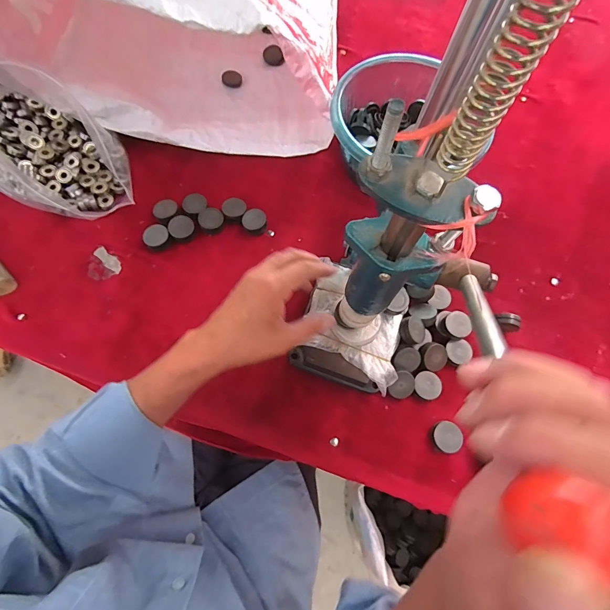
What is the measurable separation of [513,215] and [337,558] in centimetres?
88.0

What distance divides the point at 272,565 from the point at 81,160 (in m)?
0.593

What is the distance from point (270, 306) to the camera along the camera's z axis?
306 millimetres

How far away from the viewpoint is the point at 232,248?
45.8 cm

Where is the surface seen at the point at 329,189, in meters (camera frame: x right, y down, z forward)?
(0.036, -0.172, 0.503)

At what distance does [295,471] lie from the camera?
457mm

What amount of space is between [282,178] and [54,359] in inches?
15.01

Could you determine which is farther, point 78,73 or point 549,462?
point 78,73

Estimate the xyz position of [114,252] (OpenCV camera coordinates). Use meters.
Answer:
(-0.254, -0.070, 0.453)

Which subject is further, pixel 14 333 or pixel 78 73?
pixel 78 73

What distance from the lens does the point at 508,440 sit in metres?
0.128

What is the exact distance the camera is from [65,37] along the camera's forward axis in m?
0.493

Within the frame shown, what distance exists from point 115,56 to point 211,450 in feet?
2.015

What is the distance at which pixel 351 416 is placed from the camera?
1.282 ft

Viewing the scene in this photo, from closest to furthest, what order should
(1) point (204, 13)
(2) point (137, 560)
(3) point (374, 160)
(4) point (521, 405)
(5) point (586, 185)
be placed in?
1. (4) point (521, 405)
2. (3) point (374, 160)
3. (2) point (137, 560)
4. (1) point (204, 13)
5. (5) point (586, 185)

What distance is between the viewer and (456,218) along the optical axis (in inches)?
6.98

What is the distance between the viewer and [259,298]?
0.305 m

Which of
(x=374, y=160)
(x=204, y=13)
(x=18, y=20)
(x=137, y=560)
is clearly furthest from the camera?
(x=18, y=20)

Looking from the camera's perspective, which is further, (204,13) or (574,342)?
(574,342)

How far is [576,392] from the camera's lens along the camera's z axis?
5.25 inches

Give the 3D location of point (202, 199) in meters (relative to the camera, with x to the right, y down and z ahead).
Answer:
(-0.142, -0.146, 0.470)

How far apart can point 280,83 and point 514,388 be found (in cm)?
61.0

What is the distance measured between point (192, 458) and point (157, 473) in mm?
88
